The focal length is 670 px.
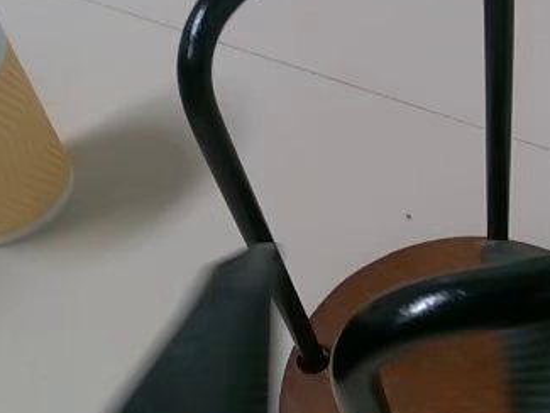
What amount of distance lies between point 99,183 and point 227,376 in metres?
0.228

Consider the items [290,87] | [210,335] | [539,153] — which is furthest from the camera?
[290,87]

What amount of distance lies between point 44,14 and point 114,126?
13.0 centimetres

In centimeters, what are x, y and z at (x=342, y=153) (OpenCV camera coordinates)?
(2.7, -2.1, 25.9)

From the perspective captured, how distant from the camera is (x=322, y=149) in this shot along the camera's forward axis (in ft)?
0.866

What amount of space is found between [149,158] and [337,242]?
101 millimetres

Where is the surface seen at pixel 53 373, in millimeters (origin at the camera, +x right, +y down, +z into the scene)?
(-73, 55, 226)

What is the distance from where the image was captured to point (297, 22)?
1.069 ft

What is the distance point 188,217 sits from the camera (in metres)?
0.259

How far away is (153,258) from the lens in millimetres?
250

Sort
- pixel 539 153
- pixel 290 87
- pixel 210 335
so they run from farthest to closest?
pixel 290 87, pixel 539 153, pixel 210 335

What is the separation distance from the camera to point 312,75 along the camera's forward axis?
0.296 m

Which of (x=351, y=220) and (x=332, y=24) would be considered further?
(x=332, y=24)

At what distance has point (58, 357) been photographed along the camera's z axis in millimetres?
230

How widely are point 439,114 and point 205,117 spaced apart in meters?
0.177

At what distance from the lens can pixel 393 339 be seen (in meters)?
0.064

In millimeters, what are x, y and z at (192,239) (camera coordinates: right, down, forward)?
(-31, 12, 251)

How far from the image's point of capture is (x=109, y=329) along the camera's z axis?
0.764ft

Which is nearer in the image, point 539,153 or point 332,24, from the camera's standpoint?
point 539,153

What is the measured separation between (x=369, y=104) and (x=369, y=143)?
0.92 inches

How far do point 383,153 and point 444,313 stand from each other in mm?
196

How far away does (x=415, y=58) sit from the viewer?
286mm
